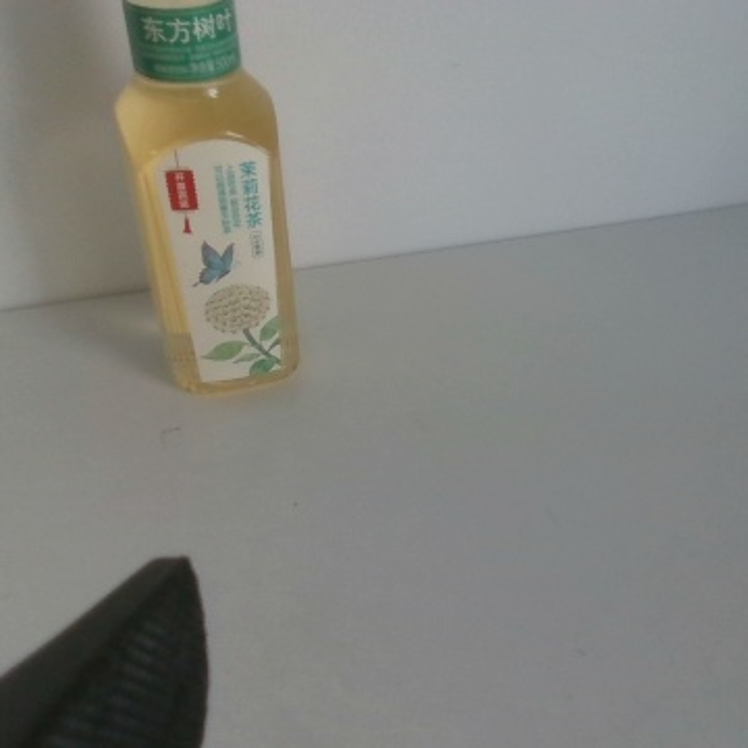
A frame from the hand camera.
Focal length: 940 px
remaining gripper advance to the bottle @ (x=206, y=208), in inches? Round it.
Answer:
11 inches
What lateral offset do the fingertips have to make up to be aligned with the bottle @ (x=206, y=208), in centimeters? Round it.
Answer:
Left: 11 centimeters
